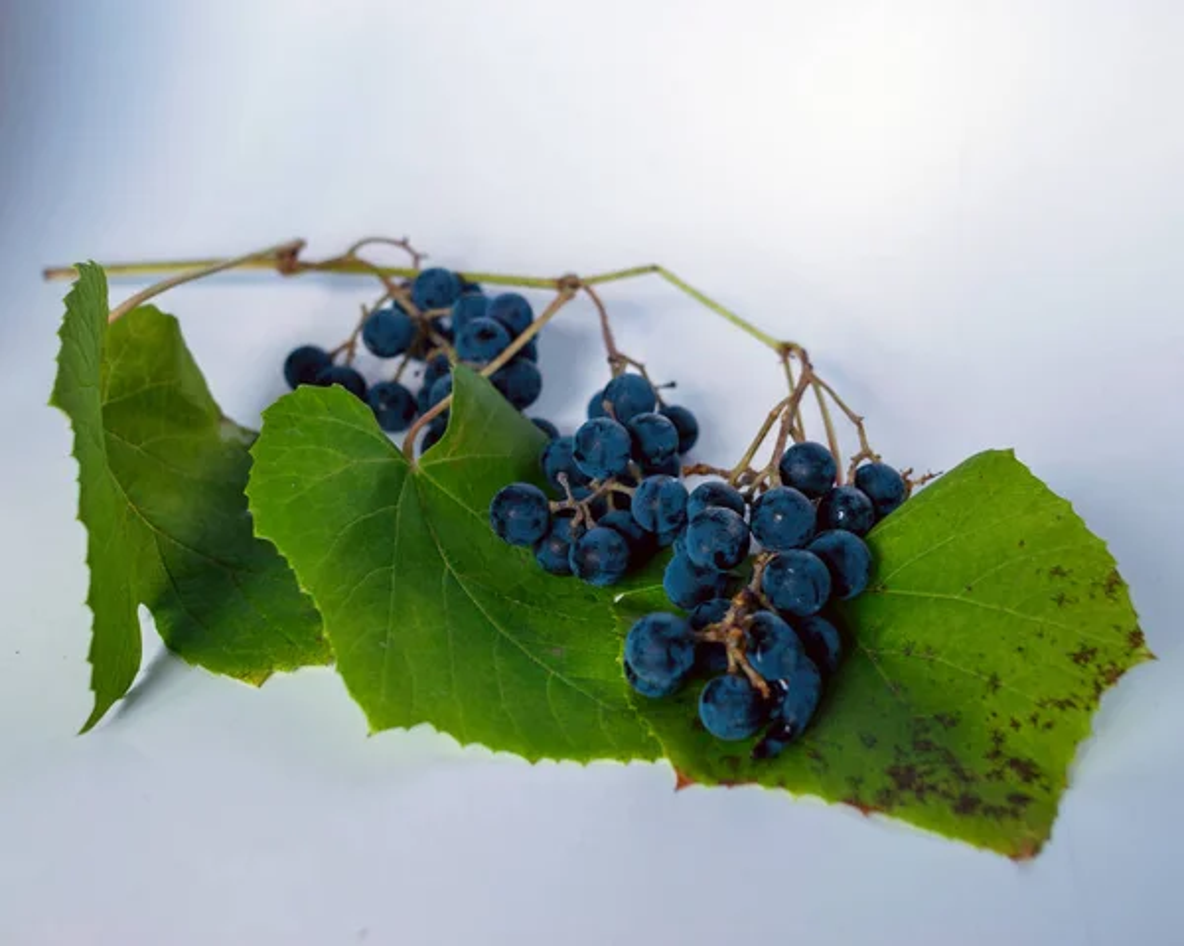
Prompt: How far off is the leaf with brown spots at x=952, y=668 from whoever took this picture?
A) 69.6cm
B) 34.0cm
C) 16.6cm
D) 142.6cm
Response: B)

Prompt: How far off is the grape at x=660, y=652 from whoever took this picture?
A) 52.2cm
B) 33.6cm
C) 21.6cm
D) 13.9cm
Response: B)

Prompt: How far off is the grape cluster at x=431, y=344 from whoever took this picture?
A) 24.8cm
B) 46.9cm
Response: B)

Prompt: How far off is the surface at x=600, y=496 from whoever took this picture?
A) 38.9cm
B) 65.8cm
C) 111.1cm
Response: A)

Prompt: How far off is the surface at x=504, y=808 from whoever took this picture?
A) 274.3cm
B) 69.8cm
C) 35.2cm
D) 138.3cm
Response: C)

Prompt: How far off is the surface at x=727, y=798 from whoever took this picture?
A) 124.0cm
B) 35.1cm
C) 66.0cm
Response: B)

